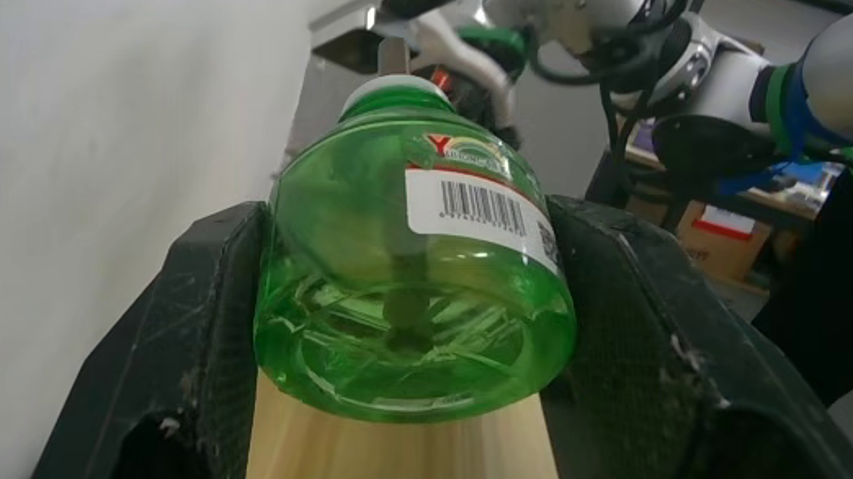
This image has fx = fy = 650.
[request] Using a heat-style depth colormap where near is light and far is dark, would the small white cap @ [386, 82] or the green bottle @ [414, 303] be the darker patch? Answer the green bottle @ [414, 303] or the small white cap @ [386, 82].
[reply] The small white cap
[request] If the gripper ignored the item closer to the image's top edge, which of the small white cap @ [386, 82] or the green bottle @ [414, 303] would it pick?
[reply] The green bottle
